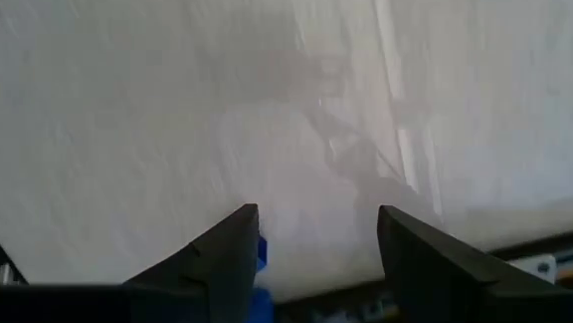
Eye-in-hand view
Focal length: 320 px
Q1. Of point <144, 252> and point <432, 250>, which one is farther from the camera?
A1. Point <144, 252>

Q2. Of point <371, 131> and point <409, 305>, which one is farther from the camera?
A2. Point <371, 131>

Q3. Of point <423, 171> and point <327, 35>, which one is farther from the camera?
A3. Point <423, 171>

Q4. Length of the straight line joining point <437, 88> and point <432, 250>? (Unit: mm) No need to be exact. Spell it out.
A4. One hundred eighty-seven millimetres

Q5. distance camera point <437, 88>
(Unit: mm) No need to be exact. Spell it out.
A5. Two hundred thirty millimetres

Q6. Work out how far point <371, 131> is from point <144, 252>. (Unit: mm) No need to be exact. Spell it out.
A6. Two hundred fourteen millimetres

